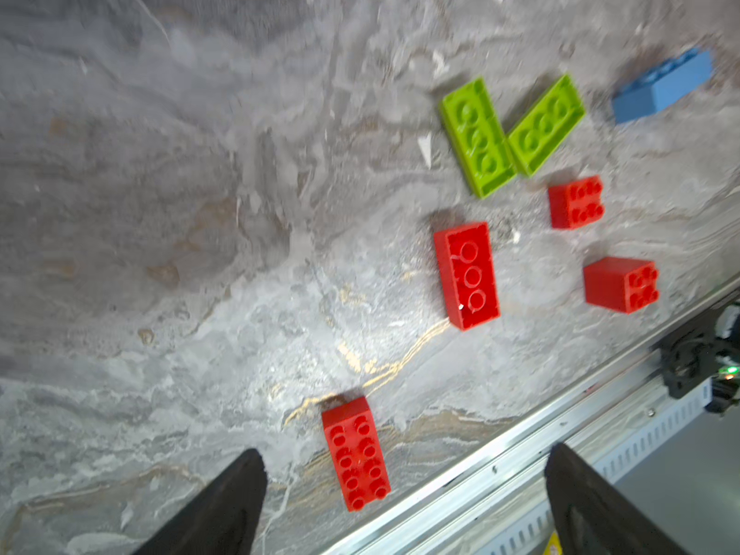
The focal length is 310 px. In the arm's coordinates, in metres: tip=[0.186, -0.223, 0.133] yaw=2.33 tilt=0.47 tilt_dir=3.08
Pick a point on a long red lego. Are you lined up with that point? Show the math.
Long red lego: pixel (354, 451)
Going straight down, the gripper lands at: (343, 337)
Error right in the picture ≈ 0.002 m
Error up in the picture ≈ -0.066 m
Picture right, in the arm's axes = (cos(yaw), sin(yaw)) = (cos(2.33), sin(2.33)) = (-0.688, 0.725)
Picture up, in the arm's axes = (-sin(yaw), cos(yaw)) = (-0.725, -0.688)
Move = error right · picture right + error up · picture up = 0.002 · (-0.688, 0.725) + (-0.066) · (-0.725, -0.688) = (0.046, 0.047) m
Goal = tip + move = (0.186, -0.223) + (0.046, 0.047) = (0.232, -0.176) m
Distance to move = √(0.046² + 0.047²) = 0.066 m
Lined up (within 0.02 m)? 0.066 ≥ 0.02, so no
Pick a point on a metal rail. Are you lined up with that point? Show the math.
Metal rail: pixel (522, 447)
Going straight down, the gripper lands at: (343, 337)
Error right in the picture ≈ 0.154 m
Error up in the picture ≈ -0.113 m
Picture right, in the arm's axes = (cos(yaw), sin(yaw)) = (cos(2.33), sin(2.33)) = (-0.688, 0.725)
Picture up, in the arm's axes = (-sin(yaw), cos(yaw)) = (-0.725, -0.688)
Move = error right · picture right + error up · picture up = 0.154 · (-0.688, 0.725) + (-0.113) · (-0.725, -0.688) = (-0.024, 0.189) m
Goal = tip + move = (0.186, -0.223) + (-0.024, 0.189) = (0.162, -0.034) m
Distance to move = √((-0.024)² + 0.189²) = 0.191 m
Lined up (within 0.02 m)? 0.191 ≥ 0.02, so no
